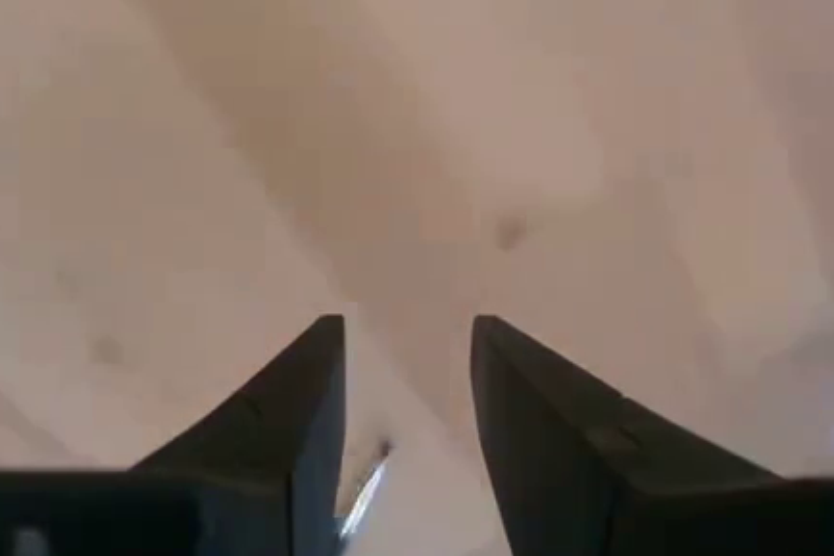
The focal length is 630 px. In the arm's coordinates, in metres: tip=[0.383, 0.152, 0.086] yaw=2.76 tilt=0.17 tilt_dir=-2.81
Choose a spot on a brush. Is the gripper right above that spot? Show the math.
Brush: at (362, 493)
Where the gripper would land: (359, 248)
Error right in the image ≈ 0.002 m
Error up in the image ≈ -0.085 m
Image right, in the arm's axes = (cos(yaw), sin(yaw)) = (cos(2.76), sin(2.76)) = (-0.928, 0.372)
Image up, in the arm's axes = (-sin(yaw), cos(yaw)) = (-0.372, -0.928)
Move = error right · image right + error up · image up = 0.002 · (-0.928, 0.372) + (-0.085) · (-0.372, -0.928) = (0.030, 0.080) m
New position = tip + move = (0.383, 0.152) + (0.030, 0.080) = (0.413, 0.232) m
Length of the move = √(0.030² + 0.080²) = 0.085 m
Lined up (within 0.02 m)? 0.085 ≥ 0.02, so no
